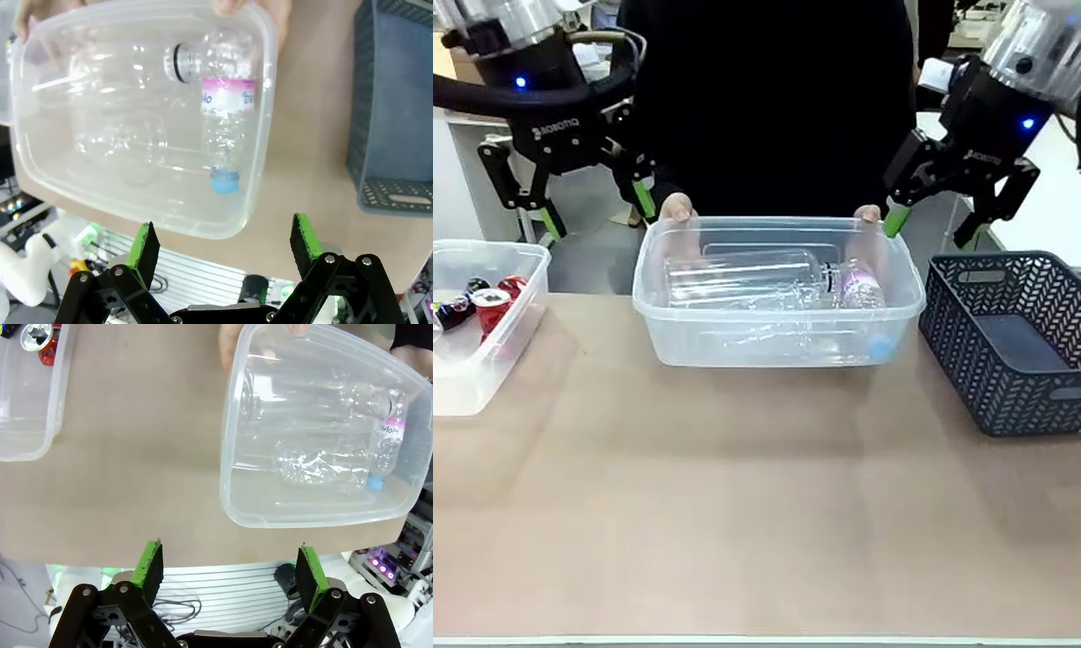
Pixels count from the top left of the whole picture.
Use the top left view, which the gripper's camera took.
Say which is more distant from the camera: the point at (x=343, y=55) or the point at (x=122, y=249).
A) the point at (x=343, y=55)
B) the point at (x=122, y=249)

B

From the point at (x=149, y=128), how far is the point at (x=345, y=83)?
A) 54 cm
B) 20 cm
C) 33 cm

C

depth of the point at (x=53, y=197)
A) 15 cm
B) 30 cm
C) 59 cm

C

Need the closer of the point at (x=149, y=128) and the point at (x=345, y=83) to the camera.
A) the point at (x=345, y=83)
B) the point at (x=149, y=128)

A

Depth estimate for the point at (x=385, y=252), please.
A) 19 cm
B) 40 cm

B

